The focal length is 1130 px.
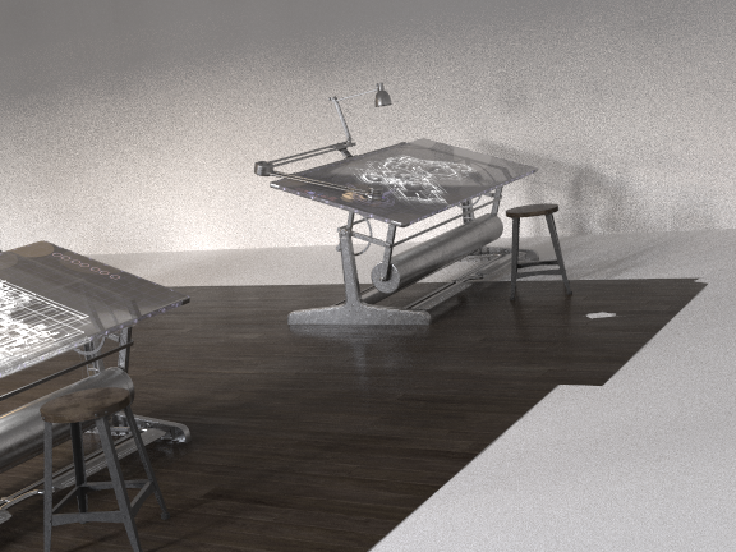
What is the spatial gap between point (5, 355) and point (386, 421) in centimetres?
167

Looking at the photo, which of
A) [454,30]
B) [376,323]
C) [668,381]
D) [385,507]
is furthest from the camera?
[454,30]

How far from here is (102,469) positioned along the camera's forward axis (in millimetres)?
4763

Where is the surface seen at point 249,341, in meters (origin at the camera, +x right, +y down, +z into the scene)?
(-0.71, 0.39, 6.72)

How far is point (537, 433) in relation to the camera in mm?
4565

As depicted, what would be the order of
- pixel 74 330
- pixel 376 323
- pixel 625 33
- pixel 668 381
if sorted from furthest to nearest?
1. pixel 625 33
2. pixel 376 323
3. pixel 668 381
4. pixel 74 330

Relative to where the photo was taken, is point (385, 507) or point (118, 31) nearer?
point (385, 507)

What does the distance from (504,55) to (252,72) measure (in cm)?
236

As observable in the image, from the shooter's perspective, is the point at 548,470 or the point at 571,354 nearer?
the point at 548,470

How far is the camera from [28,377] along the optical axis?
6.54m

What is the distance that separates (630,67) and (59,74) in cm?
565

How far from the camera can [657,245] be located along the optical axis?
314 inches

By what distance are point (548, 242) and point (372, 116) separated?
1.86 meters

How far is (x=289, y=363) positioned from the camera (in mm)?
6112

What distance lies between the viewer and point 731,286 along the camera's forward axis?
6.56 m

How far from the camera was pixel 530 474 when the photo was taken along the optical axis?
4.15 metres

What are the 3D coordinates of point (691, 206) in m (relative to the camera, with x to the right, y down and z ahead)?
(2.32, -0.50, 8.35)

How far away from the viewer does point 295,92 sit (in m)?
9.74

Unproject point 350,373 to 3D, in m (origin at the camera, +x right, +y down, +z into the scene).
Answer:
(-0.09, 0.50, 5.75)

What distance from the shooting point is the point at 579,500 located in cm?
388

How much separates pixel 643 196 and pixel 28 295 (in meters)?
5.16

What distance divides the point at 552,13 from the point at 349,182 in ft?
8.32

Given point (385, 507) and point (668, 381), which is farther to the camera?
point (668, 381)
